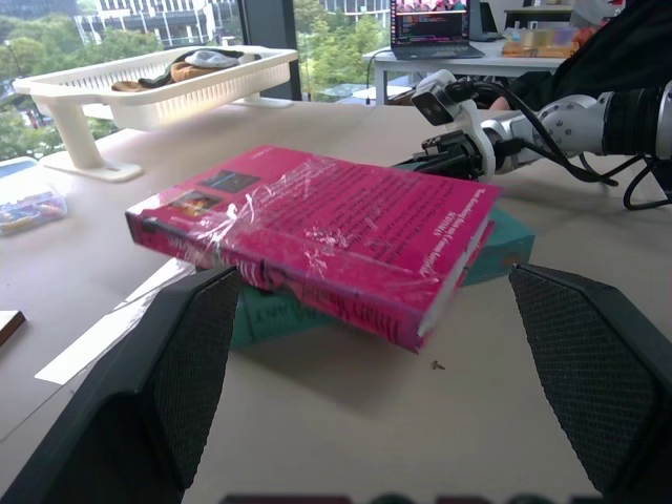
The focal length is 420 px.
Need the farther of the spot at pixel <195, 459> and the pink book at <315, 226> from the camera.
The pink book at <315, 226>

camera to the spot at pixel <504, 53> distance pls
About 125.1 cm

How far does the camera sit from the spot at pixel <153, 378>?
About 6.1 cm

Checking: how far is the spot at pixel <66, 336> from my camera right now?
About 29.2 cm

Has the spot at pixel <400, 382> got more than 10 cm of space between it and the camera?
Yes

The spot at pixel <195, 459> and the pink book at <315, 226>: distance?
About 20.4 cm

